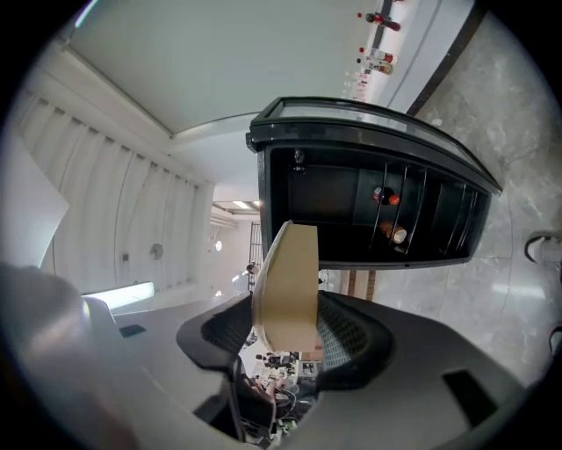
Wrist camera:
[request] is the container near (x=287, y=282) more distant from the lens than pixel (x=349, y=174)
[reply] nope
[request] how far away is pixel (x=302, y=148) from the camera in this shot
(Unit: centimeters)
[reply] 33.2 cm
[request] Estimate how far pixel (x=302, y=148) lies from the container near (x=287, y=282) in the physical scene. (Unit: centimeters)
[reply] 34.9 cm
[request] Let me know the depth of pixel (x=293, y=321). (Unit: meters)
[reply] 0.090 m
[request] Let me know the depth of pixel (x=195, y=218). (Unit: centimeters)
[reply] 251.7 cm
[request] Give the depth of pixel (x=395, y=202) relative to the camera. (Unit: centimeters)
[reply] 39.3 cm
